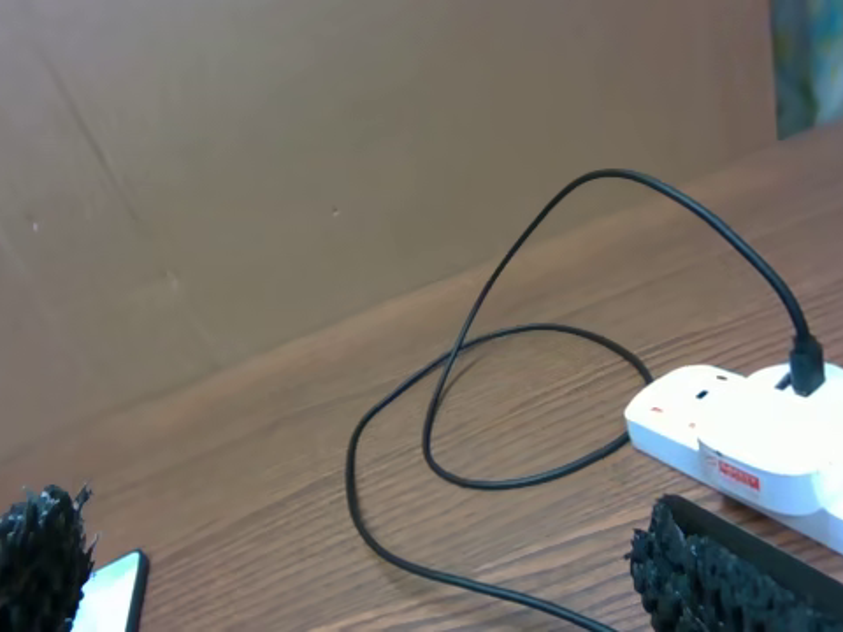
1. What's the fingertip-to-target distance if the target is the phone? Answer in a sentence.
Distance is 38.1 cm.
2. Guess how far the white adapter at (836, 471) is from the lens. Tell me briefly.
Estimated at 23.2 cm.
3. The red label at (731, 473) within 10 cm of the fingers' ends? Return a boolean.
False
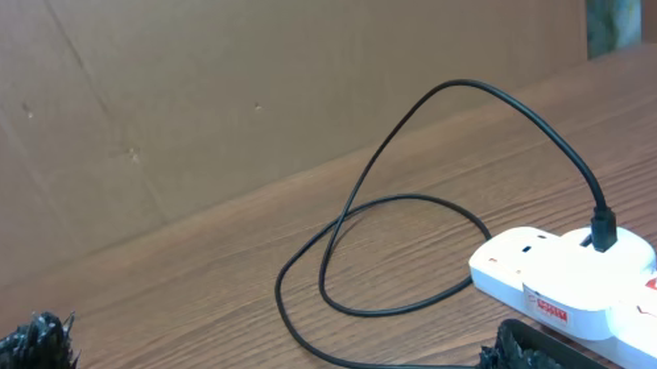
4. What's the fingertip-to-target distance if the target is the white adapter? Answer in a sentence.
Distance is 22.3 cm.
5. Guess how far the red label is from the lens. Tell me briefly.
Estimated at 25.4 cm.
